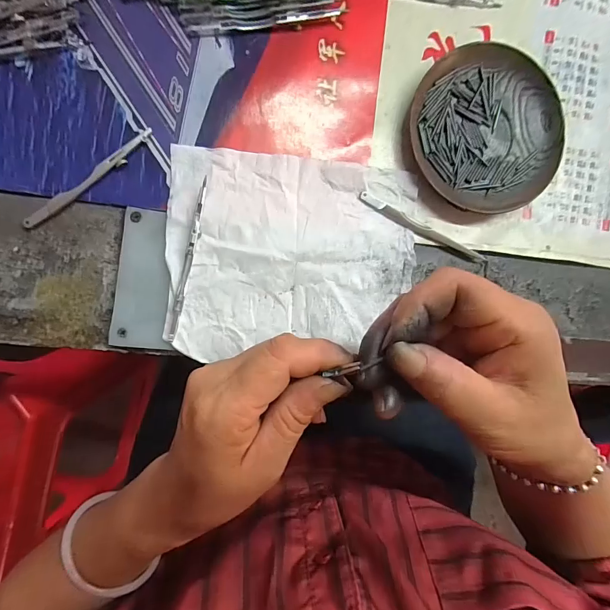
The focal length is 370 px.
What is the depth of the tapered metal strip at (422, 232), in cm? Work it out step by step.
Edge pixels: (359, 194), (484, 264)
Real size ≈ 10.7 cm
Apparent size = √((484 - 359)² + (264 - 194)²) = 143 px
Distance = focal length · real size / apparent size = 370 · 10.7 / 143 = 27.7 cm
